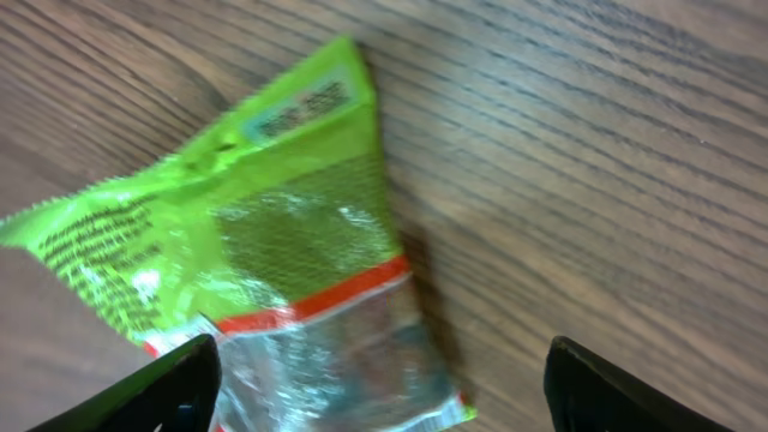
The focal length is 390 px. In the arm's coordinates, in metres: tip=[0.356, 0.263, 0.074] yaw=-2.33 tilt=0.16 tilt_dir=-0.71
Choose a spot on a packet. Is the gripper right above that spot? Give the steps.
Packet: pixel (233, 245)
Going straight down, the gripper lands at: (381, 272)
Error right in the image: about -0.051 m
Error up in the image: about 0.014 m
Image right, in the arm's axes = (cos(yaw), sin(yaw)) = (cos(-2.33), sin(-2.33)) = (-0.688, -0.725)
Image up, in the arm's axes = (-sin(yaw), cos(yaw)) = (0.725, -0.688)
Move = error right * image right + error up * image up = -0.051 * (-0.688, -0.725) + 0.014 * (0.725, -0.688) = (0.045, 0.027) m
New position = tip + move = (0.356, 0.263) + (0.045, 0.027) = (0.401, 0.290) m
Distance to move = sqrt(0.045^2 + 0.027^2) = 0.052 m
Lined up (within 0.02 m)? 0.052 >= 0.02, so no
